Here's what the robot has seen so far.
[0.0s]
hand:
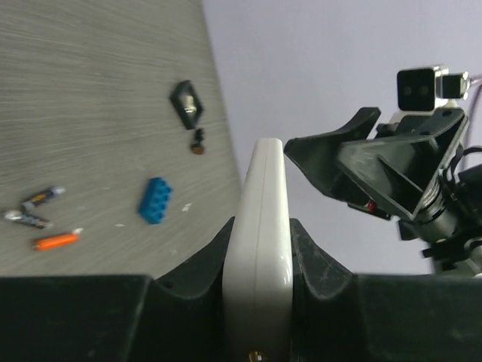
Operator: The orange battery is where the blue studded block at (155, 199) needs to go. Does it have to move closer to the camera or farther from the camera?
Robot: closer
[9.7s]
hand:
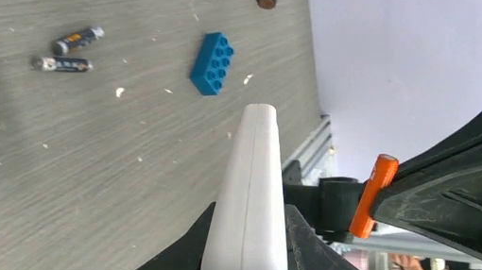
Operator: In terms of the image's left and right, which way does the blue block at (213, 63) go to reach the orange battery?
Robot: right
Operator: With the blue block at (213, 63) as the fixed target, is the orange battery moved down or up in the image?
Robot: up
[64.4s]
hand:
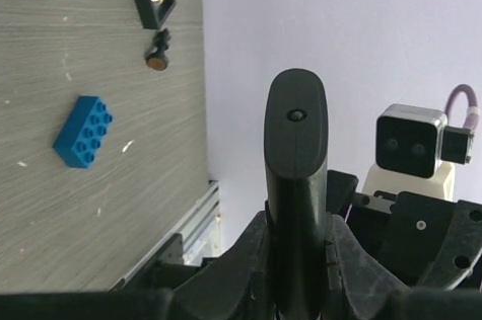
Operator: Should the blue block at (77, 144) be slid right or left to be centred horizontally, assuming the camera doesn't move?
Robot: right
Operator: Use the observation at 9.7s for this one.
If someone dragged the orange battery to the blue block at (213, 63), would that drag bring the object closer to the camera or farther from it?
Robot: farther
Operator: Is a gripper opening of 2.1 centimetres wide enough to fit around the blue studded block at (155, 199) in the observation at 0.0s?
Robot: No
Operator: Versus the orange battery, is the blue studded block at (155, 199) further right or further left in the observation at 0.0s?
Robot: right
